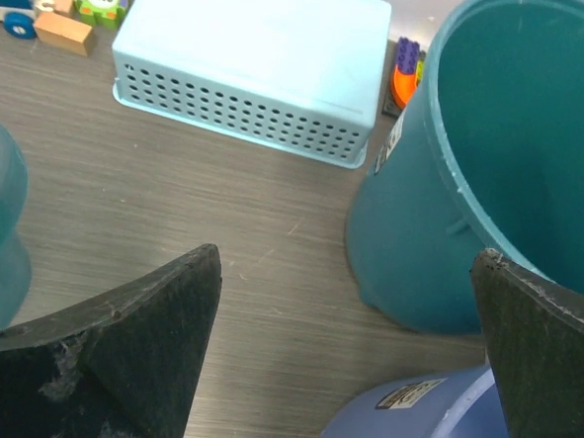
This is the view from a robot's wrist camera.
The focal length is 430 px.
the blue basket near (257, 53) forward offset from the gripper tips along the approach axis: 322 mm.
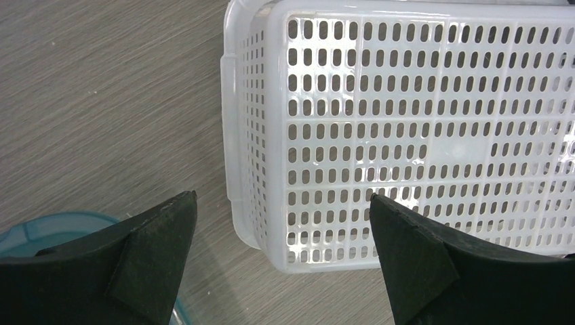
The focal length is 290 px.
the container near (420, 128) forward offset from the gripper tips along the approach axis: 82 mm.
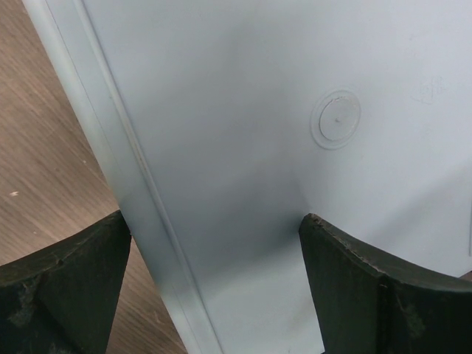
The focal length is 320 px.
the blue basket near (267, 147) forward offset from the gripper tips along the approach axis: 11 mm.
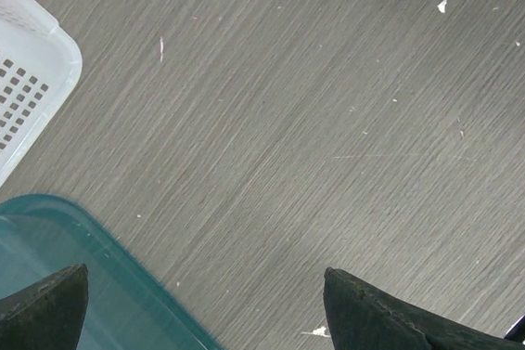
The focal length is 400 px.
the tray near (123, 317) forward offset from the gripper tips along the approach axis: 90 mm.
